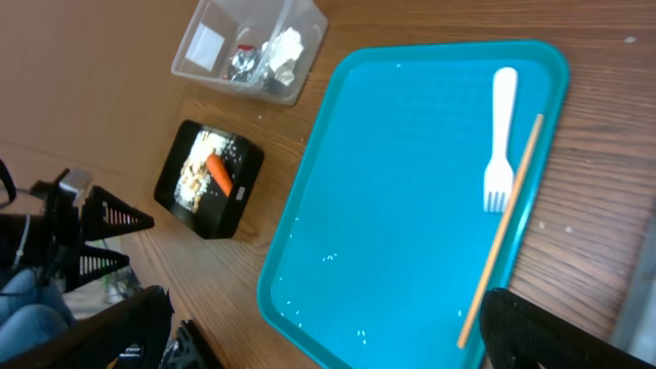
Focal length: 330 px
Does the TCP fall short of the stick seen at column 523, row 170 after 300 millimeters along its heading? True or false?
False.
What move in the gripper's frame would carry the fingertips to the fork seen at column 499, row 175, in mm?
172 millimeters right, 59 millimeters down and 232 millimeters forward.
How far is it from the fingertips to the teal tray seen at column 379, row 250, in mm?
311 millimeters.
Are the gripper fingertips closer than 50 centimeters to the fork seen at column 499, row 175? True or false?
True.
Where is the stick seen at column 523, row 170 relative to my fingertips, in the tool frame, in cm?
19.0 centimeters right, 5.1 centimeters down and 22.5 centimeters forward.
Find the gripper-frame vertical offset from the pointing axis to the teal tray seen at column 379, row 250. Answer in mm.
166 millimeters down.
